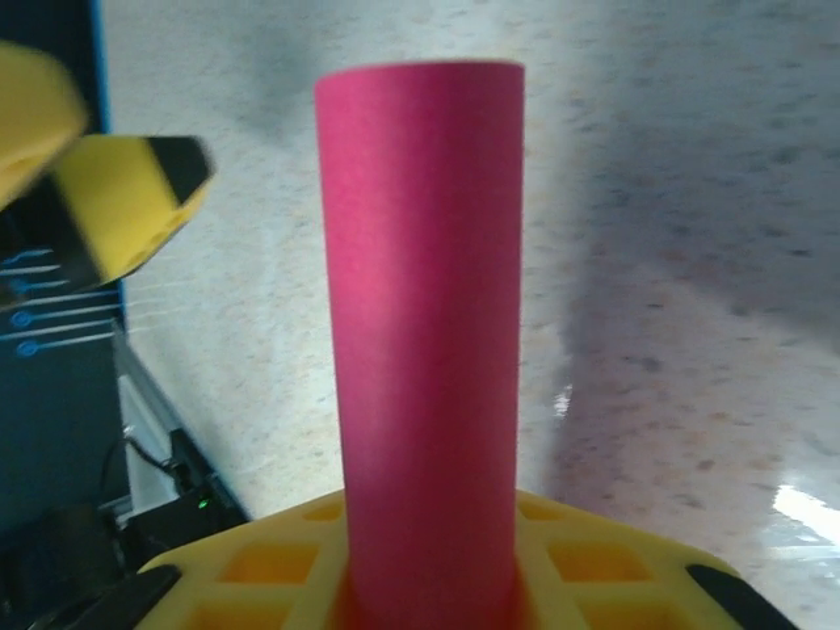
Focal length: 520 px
Operator: For alignment with the sheet at pixel 420,302, how should the TCP move across and up or down in its own frame, in mm? Digits only. Use signs: + is right and down.
Robot: (-1, -52)
